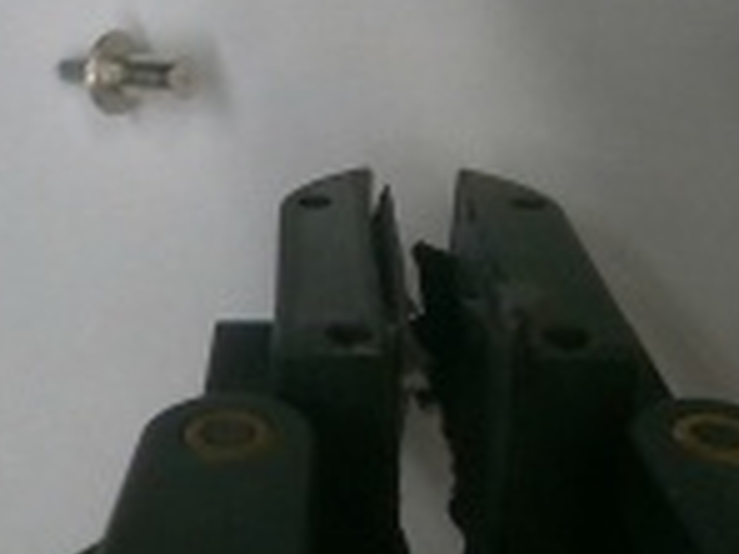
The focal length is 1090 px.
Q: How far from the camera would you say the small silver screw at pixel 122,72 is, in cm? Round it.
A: 12
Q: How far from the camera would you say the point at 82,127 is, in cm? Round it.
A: 12
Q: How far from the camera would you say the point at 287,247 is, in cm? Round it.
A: 9
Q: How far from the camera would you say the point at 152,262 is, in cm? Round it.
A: 12
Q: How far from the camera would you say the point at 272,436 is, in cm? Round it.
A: 7
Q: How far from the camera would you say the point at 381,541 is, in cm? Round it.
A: 8
